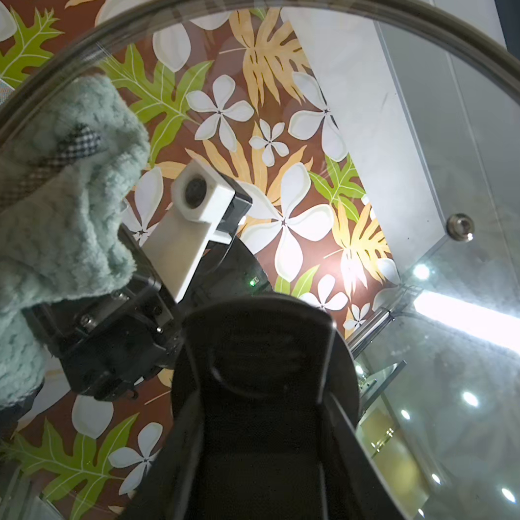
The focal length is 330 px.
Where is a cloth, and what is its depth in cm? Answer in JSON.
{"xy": [37, 241], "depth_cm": 12.9}
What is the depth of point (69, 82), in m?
0.144
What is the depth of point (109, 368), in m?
0.179
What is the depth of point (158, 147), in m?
0.672
